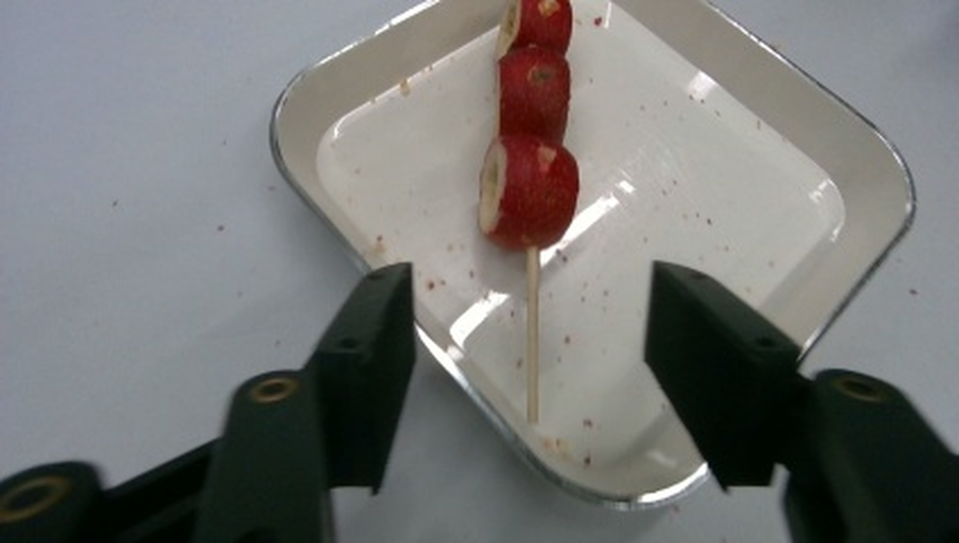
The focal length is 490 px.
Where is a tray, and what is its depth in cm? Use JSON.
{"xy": [747, 184], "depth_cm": 16.0}
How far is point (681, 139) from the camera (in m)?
0.17
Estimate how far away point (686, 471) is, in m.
0.11
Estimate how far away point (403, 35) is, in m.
0.16
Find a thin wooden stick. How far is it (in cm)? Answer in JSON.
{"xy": [534, 250], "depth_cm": 11.2}
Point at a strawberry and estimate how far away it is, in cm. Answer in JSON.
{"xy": [530, 170], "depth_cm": 10.4}
